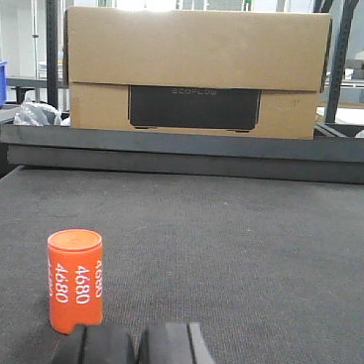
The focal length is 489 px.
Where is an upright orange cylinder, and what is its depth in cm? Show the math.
Position in the image: (77, 281)
Edge pixels: (49, 281), (102, 281)
Apparent span = 102 - 49 = 53 px
Real span ≈ 4.4 cm
Distance = focal length × real span / apparent span = 489 × 4.4 / 53 = 40.6 cm
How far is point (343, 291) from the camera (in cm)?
49.8
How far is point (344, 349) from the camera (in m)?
0.41
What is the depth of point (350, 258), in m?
0.58
